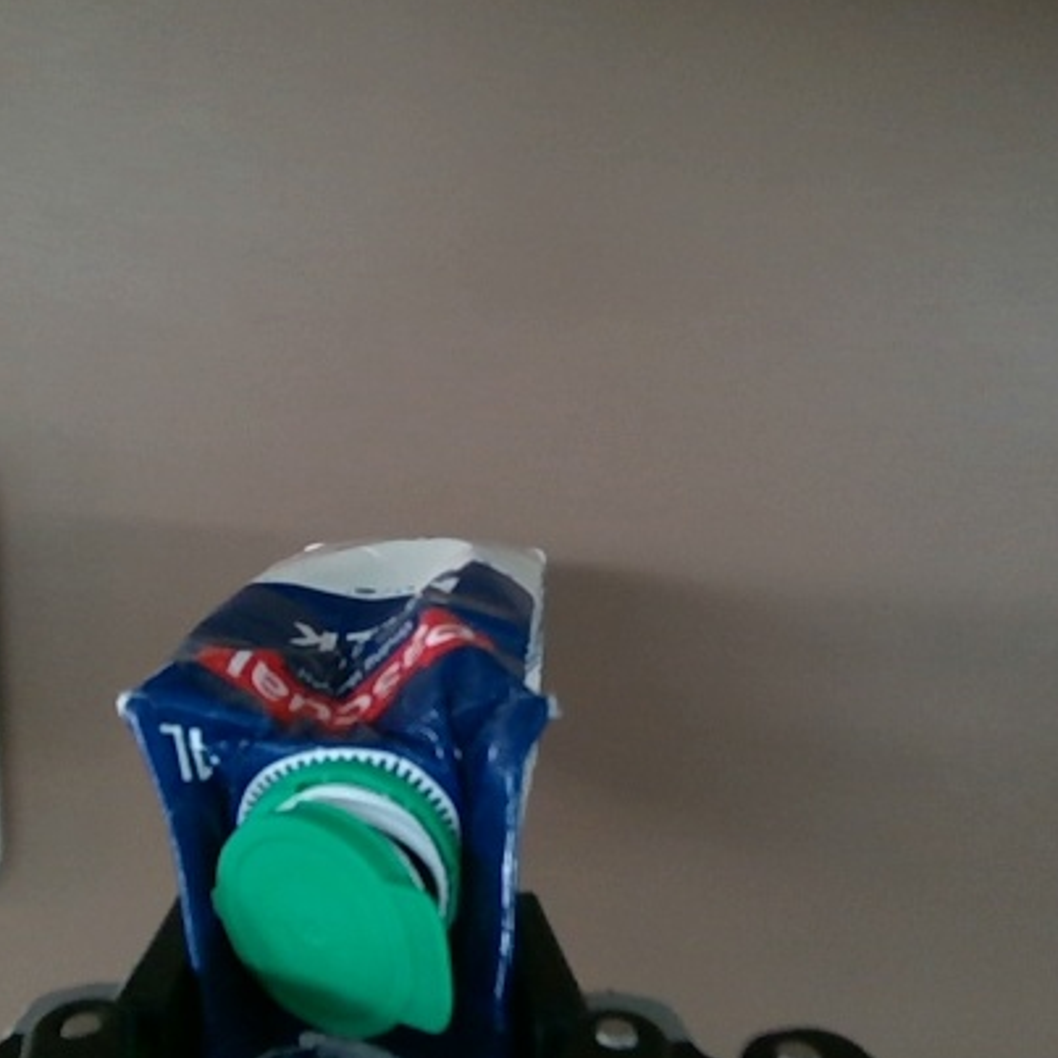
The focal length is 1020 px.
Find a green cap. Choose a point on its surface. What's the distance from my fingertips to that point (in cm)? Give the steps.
Where the fingertips would meet: pixel (370, 946), depth ≈ 16.4 cm
Green cap: pixel (321, 907), depth ≈ 11.9 cm
Forward = object depth − fingertip depth = 11.9 − 16.4 = -4.5 cm
Right of the fingertips ≈ -0.3 cm
Down from the fingertips ≈ -2.1 cm
Straight-line distance = √(forward² + right² + down²) = √((-4.5)² + (-0.3)² + (-2.1)²) = 5.0 cm
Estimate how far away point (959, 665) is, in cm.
45.1
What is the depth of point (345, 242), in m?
0.410
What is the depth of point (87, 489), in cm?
42.5
